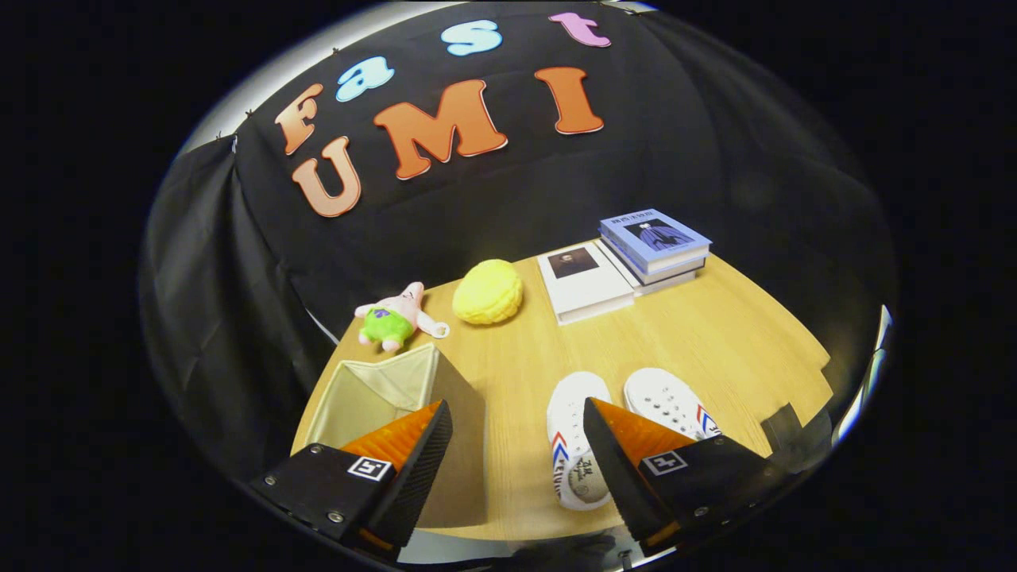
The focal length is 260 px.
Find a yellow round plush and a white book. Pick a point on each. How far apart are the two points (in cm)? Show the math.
Yellow round plush: at (489, 292), depth ≈ 50.0 cm
White book: at (588, 287), depth ≈ 50.4 cm
Gap in the image plane ≈ 19.6 cm
Depth gap = 50.4 − 50.0 = 0.4 cm
Straight-line distance = √(gap in the image plane² + depth gap²) = √(19.6² + 0.4²) = 19.6 cm
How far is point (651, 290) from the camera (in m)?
0.475
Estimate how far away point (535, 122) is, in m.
0.585
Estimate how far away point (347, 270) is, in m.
0.832
